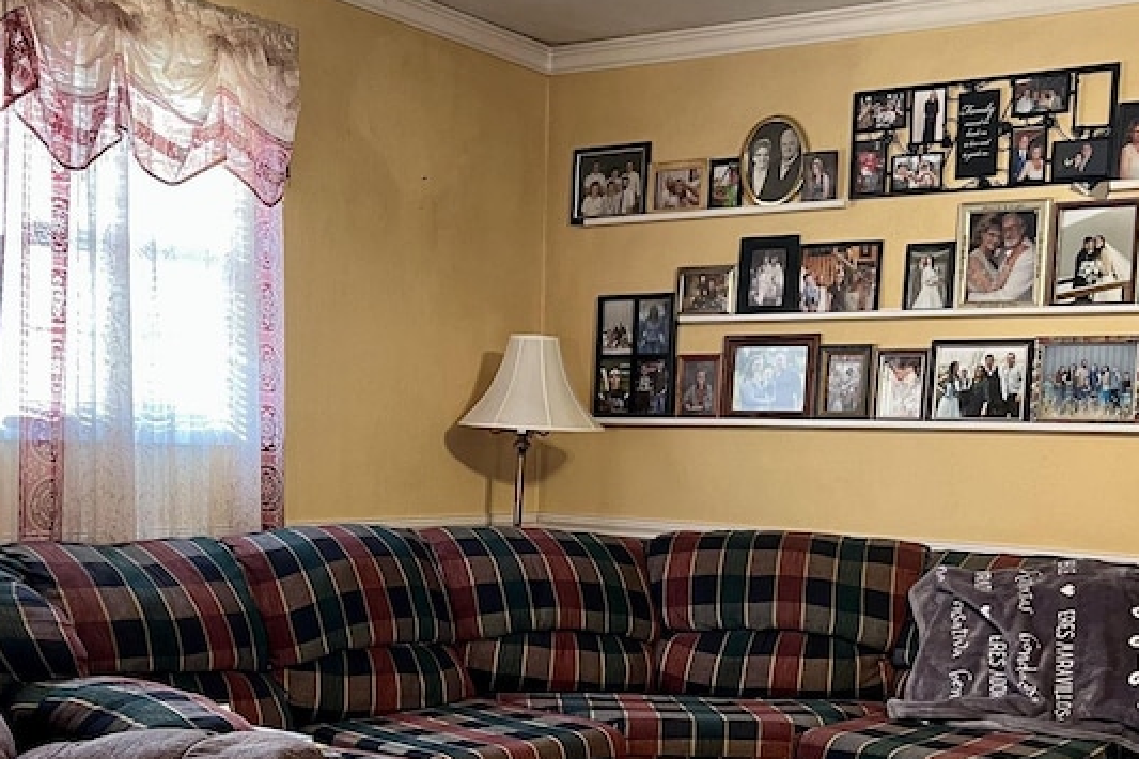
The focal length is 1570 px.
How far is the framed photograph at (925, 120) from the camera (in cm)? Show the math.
Opposite edges: (927, 86), (927, 147)
True size ≈ 17.2 cm
Size in the image = 147 - 86 = 61 px
Distance from the camera = focal length * true size / size in the image = 1570 * 17.2 / 61 = 442.7 cm
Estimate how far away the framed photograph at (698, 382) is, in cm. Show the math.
Opposite edges: (698, 355), (698, 419)
True size ≈ 20.0 cm
Size in the image = 419 - 355 = 64 px
Distance from the camera = focal length * true size / size in the image = 1570 * 20.0 / 64 = 490.6 cm
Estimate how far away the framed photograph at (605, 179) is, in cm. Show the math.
Opposite edges: (610, 145), (610, 220)
True size ≈ 24.0 cm
Size in the image = 220 - 145 = 75 px
Distance from the camera = focal length * true size / size in the image = 1570 * 24.0 / 75 = 502.4 cm
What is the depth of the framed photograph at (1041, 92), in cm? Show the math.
Opposite edges: (1010, 94), (1073, 94)
True size ≈ 17.0 cm
Size in the image = 1073 - 1010 = 63 px
Distance from the camera = focal length * true size / size in the image = 1570 * 17.0 / 63 = 423.7 cm
